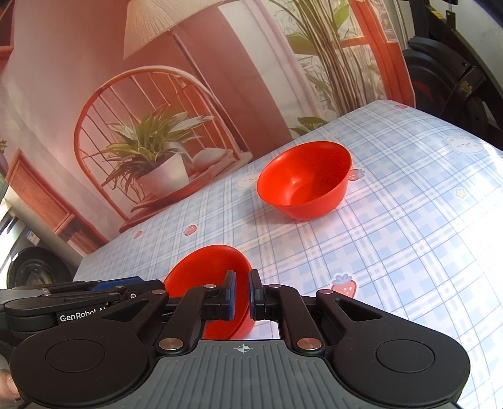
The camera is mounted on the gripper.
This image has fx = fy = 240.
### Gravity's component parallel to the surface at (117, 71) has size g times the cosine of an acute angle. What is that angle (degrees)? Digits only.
0

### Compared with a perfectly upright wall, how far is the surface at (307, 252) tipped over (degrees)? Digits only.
90

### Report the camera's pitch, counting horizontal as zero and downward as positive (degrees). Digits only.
34

